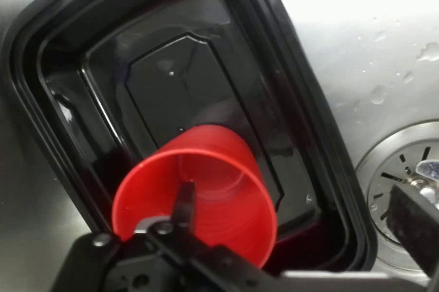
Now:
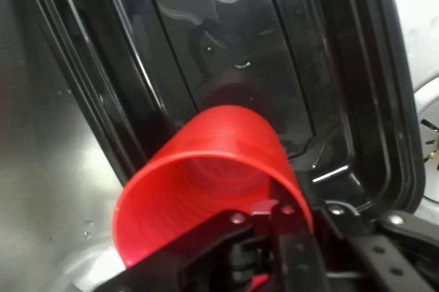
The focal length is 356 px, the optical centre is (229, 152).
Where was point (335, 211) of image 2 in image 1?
on the gripper
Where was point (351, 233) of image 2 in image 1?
on the gripper
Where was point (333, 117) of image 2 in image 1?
[297, 177]
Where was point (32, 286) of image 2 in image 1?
out of view
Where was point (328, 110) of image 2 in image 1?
[292, 171]
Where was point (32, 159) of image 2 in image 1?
[26, 233]
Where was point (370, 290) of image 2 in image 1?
on the gripper
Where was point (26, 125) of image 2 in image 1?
[19, 204]
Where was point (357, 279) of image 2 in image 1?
on the gripper
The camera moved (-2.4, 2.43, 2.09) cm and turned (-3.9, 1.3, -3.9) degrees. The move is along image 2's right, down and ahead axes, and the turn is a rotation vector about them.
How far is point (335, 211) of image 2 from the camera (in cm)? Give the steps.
Match in image 1: it moves with the camera, so can't triangulate
Depth ~ 12.8 cm
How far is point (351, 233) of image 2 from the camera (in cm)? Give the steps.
Match in image 1: it moves with the camera, so can't triangulate
Depth ~ 10.8 cm
